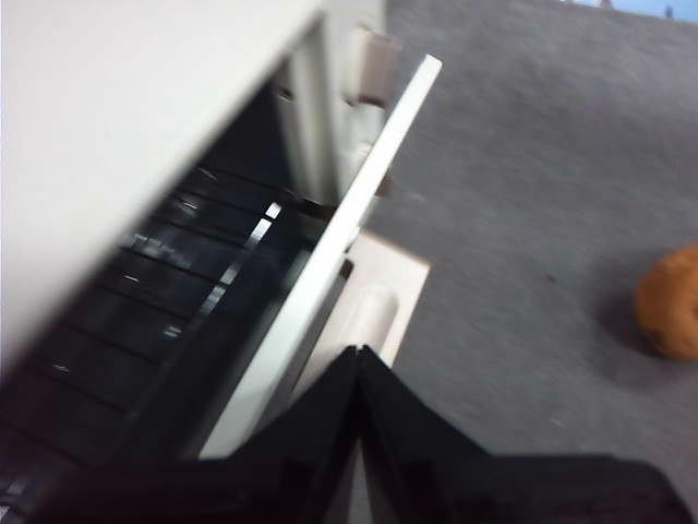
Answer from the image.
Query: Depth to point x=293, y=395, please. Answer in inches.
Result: 5.6 inches
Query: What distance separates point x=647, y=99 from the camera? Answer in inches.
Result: 17.7 inches
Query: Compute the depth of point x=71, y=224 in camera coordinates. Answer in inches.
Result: 5.1 inches
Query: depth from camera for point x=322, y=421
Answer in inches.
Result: 3.5 inches
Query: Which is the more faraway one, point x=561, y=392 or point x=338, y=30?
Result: point x=561, y=392
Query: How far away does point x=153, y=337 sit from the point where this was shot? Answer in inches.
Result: 12.3 inches
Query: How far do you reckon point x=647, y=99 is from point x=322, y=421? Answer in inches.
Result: 19.0 inches
